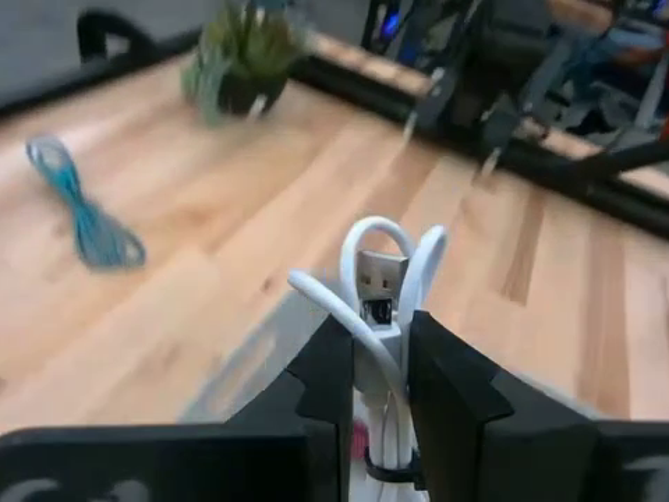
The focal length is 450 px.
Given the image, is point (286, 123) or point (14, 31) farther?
point (14, 31)

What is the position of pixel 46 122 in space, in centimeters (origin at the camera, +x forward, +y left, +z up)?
(42.3, 27.1, 12.1)

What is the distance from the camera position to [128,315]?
0.971 feet

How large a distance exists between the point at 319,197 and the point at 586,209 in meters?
0.32

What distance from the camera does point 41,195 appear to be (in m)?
0.35

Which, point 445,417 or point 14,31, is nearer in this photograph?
point 445,417

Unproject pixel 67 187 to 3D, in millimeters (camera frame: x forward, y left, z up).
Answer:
(351, 208, 49)

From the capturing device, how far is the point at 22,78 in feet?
6.27

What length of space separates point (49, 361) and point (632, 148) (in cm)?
57.4

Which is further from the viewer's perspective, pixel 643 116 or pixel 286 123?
pixel 643 116

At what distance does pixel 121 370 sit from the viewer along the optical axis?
0.27 metres

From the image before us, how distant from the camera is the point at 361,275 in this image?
4.53 inches

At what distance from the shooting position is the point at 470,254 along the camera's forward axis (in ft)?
1.37

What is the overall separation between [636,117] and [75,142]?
2352mm

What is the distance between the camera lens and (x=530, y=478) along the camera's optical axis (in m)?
0.05

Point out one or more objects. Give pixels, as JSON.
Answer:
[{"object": "white cable", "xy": [382, 285]}]

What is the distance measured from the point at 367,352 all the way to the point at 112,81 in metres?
0.52

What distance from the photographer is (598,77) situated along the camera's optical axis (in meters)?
2.08
